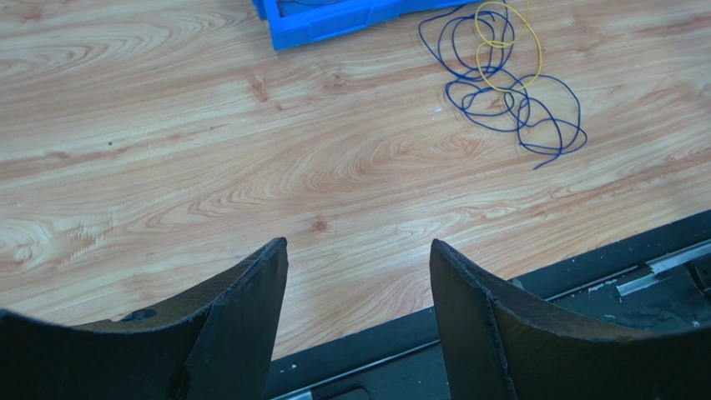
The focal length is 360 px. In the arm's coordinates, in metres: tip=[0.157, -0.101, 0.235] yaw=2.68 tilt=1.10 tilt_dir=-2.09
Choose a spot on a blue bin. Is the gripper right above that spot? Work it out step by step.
Blue bin: pixel (334, 20)
Going straight down, the gripper lands at: (331, 269)
Offset right in the image: about -0.008 m
Offset up in the image: about 0.261 m
Image right, in the arm's axes = (cos(yaw), sin(yaw)) = (cos(2.68), sin(2.68)) = (-0.895, 0.445)
Image up, in the arm's axes = (-sin(yaw), cos(yaw)) = (-0.445, -0.895)
Move = offset right * image right + offset up * image up = -0.008 * (-0.895, 0.445) + 0.261 * (-0.445, -0.895) = (-0.109, -0.237) m
Goal = tip + move = (0.157, -0.101) + (-0.109, -0.237) = (0.048, -0.338) m
Length of the move = sqrt((-0.109)^2 + (-0.237)^2) = 0.261 m
Lined up (within 0.02 m)? 0.261 >= 0.02, so no
